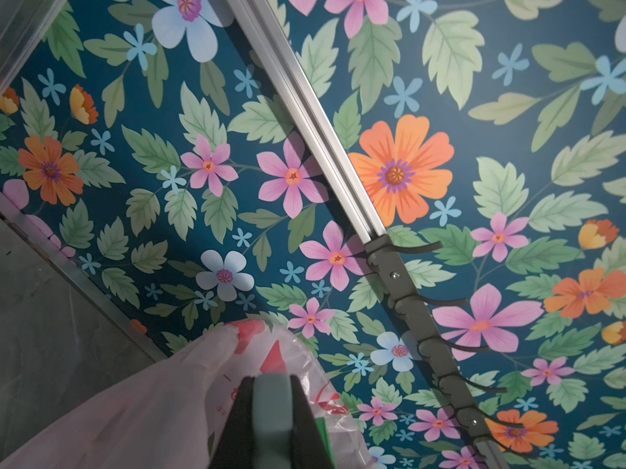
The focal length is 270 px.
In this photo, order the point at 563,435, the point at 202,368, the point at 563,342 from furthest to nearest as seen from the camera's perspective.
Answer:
the point at 563,435 → the point at 563,342 → the point at 202,368

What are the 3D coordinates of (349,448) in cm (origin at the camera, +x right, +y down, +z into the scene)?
(3.5, 20.6, 27.9)

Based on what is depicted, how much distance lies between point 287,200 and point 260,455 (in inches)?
11.40

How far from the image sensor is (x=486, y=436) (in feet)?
1.52

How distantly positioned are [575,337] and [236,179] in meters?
0.50

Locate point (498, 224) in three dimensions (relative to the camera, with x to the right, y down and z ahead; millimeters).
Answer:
(214, -11, 352)

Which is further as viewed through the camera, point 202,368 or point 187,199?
point 187,199

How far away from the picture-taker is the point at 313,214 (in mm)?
349

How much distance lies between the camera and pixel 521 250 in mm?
366

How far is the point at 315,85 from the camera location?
0.29 metres

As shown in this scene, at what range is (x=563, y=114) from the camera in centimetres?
30.1

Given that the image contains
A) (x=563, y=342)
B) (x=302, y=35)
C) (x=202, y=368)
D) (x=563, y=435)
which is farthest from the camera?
(x=563, y=435)

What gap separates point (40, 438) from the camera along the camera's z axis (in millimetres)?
121

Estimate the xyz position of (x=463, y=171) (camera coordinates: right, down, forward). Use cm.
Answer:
(16.2, -6.4, 32.5)

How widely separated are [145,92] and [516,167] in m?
0.41

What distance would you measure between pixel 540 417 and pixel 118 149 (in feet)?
2.46

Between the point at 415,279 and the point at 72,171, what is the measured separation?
479 mm

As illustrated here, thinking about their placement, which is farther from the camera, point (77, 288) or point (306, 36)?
point (77, 288)

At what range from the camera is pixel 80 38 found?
0.26 m

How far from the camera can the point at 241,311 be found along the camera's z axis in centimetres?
41.4

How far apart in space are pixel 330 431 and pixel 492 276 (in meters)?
0.27

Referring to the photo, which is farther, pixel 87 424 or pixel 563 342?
pixel 563 342

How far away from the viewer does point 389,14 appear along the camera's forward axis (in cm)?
26.3
